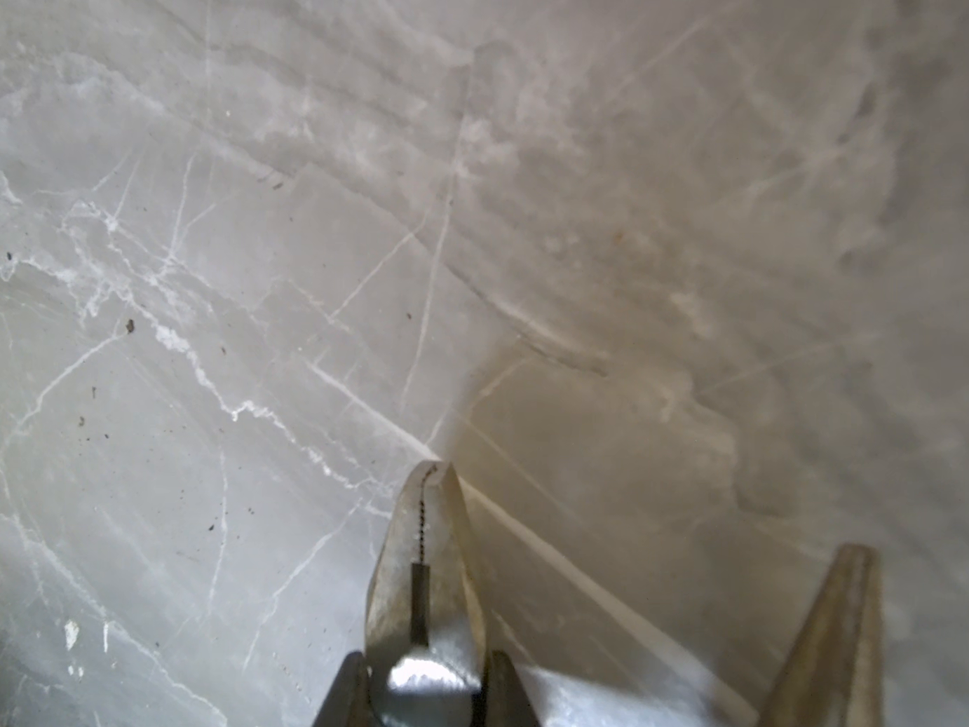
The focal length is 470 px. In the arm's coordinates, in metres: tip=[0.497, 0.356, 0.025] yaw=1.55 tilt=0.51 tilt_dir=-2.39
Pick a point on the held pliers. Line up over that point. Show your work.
Held pliers: at (421, 604)
Going straight down, the gripper lands at: (419, 679)
Gap right in the picture ≈ 0.005 m
Gap up in the picture ≈ 0.021 m
Picture right, in the arm's axes = (cos(yaw), sin(yaw)) = (cos(1.55), sin(1.55)) = (0.021, 1.000)
Picture up, in the arm's axes = (-sin(yaw), cos(yaw)) = (-1.000, 0.021)
Move = gap right * picture right + gap up * picture up = 0.005 * (0.021, 1.000) + 0.021 * (-1.000, 0.021) = (-0.021, 0.005) m
Goal = tip + move = (0.497, 0.356) + (-0.021, 0.005) = (0.476, 0.361) m
Distance to move = sqrt((-0.021)^2 + 0.005^2) = 0.022 m
Lined up before moving (within 0.02 m)? 0.022 >= 0.02, so no
